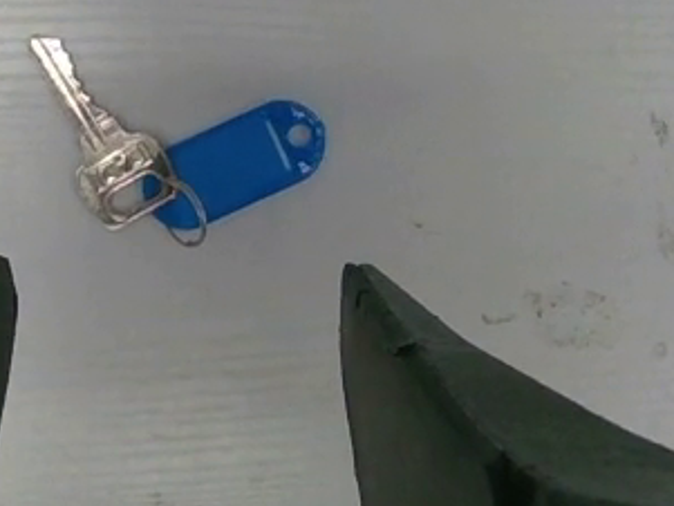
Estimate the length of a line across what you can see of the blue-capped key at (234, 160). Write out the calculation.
Actual size: about 2.2 cm
Edges: (214, 125), (256, 199)
Size in pixels = sqrt((256 - 214)^2 + (199 - 125)^2) = 85 px
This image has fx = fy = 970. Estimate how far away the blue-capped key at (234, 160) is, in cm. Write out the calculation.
Distance = focal length * actual size / size in pixels = 970 * 2.2 / 85 = 25.1 cm
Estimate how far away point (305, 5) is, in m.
0.248
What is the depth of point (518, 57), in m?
0.252
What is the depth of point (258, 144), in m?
0.249
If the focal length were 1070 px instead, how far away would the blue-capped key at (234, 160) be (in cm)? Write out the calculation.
Distance = focal length * actual size / size in pixels = 1070 * 2.2 / 85 = 27.7 cm
